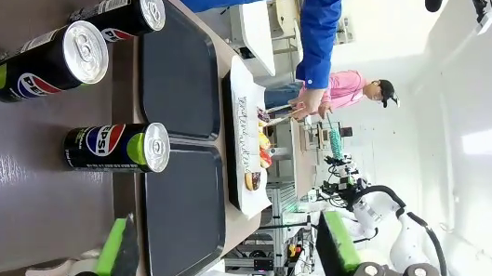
Judging by the image, how wide do you think the Pepsi can at pixel (x=124, y=147) is? Report lengths in millimetres. Just the number.

47

How distant is the brown tray at pixel (x=14, y=212) from the Pepsi can at pixel (x=124, y=147)? Report lengths in millimetres. Just the number.

133

